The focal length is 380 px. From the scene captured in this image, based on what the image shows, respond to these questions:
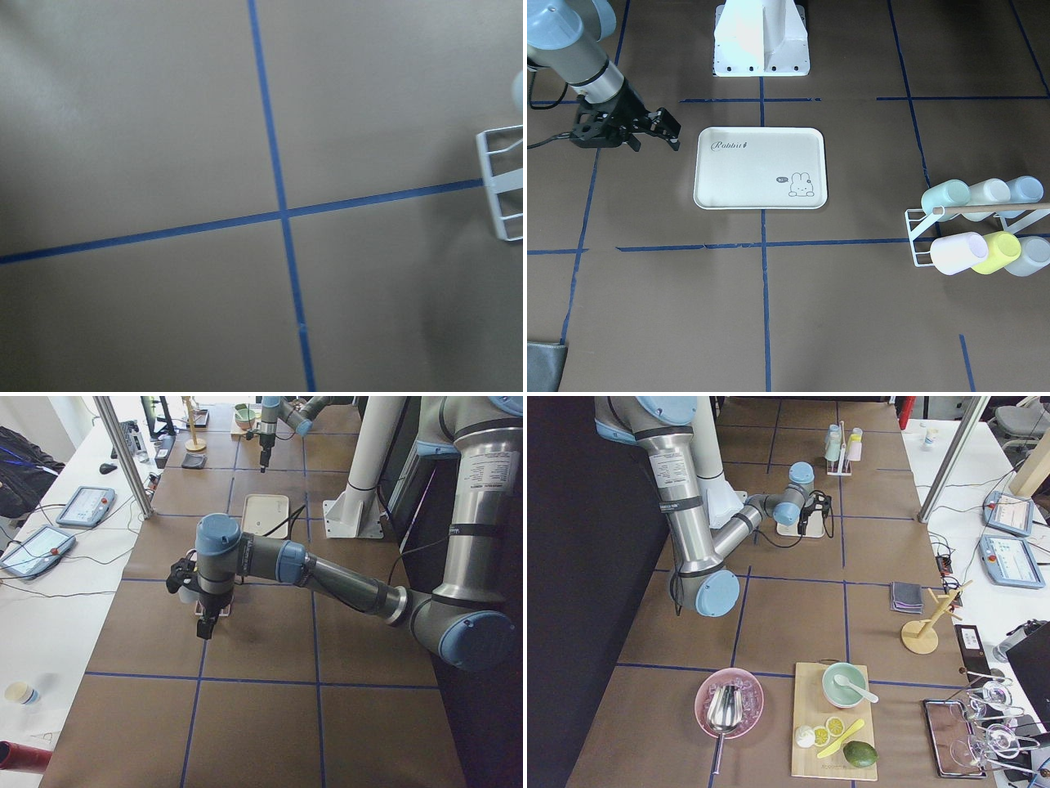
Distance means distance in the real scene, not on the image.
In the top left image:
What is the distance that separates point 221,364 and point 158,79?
365mm

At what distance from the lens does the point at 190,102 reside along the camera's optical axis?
1.601 ft

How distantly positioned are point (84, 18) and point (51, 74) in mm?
86

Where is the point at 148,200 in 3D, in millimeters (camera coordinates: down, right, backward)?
(3, -143, -477)

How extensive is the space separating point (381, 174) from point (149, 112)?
0.993 ft

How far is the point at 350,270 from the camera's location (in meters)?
0.46

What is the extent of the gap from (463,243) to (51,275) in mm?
506

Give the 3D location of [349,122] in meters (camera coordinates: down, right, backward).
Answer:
(-0.094, 0.109, -0.474)

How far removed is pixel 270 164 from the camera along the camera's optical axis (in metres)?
0.47

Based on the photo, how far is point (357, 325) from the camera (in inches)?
17.65

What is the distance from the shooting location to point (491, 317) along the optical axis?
0.44 m

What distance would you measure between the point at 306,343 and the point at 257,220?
0.516 ft

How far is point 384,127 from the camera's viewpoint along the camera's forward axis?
47.1cm

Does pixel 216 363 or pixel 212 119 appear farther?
pixel 212 119

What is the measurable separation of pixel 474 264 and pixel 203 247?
0.33m

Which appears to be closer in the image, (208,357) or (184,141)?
(208,357)

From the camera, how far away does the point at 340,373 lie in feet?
1.45

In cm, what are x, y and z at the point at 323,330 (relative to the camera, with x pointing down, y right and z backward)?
(15.6, 7.2, -44.9)

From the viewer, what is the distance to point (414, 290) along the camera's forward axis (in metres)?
0.45

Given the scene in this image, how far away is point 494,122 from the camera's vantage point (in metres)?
0.47
